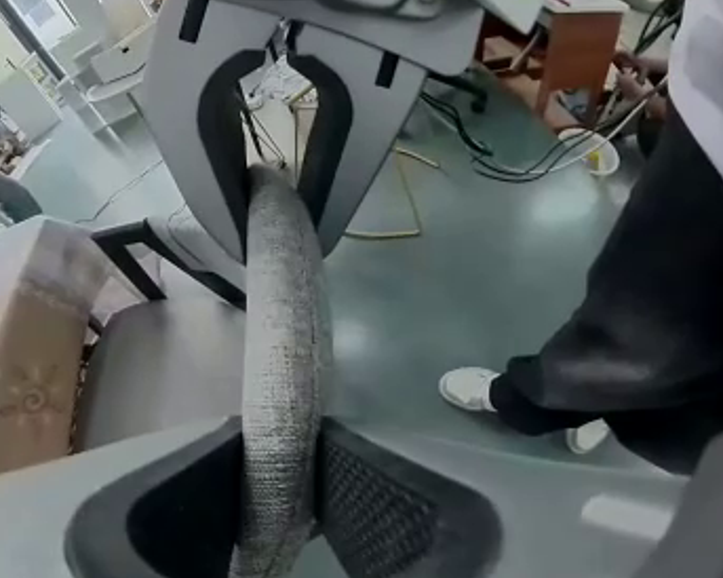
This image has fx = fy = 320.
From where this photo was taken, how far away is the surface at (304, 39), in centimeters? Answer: roughly 8.5 cm
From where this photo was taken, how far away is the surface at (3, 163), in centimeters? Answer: roughly 185.7 cm
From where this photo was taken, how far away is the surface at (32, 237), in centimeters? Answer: roughly 32.8 cm
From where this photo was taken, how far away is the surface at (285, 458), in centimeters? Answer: roughly 9.4 cm
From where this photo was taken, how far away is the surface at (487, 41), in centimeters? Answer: roughly 145.1 cm
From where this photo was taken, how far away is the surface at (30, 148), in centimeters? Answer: roughly 203.2 cm
